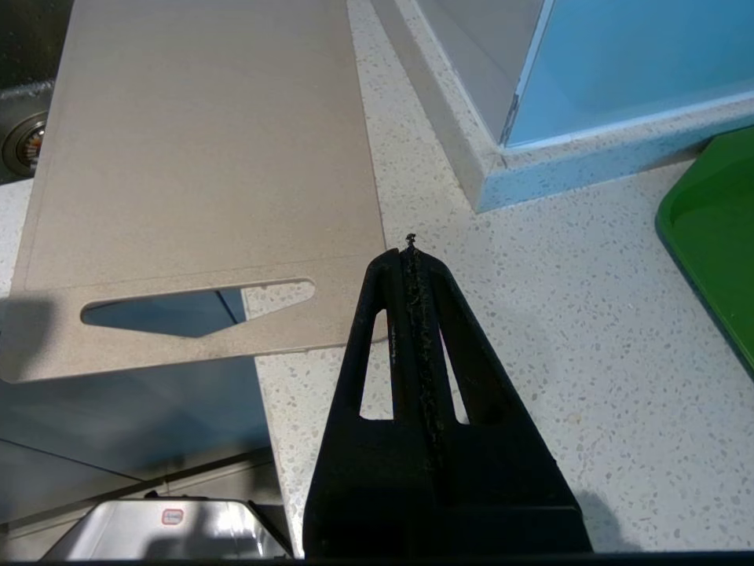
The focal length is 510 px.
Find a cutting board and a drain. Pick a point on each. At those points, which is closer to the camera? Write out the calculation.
Cutting board: at (203, 191), depth: about 33.0 cm
Drain: at (22, 144), depth: about 66.4 cm
Compare the depths: 33.0 < 66.4
Closer: cutting board
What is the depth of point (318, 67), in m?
0.375
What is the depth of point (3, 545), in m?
0.915
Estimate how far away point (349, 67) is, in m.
0.374
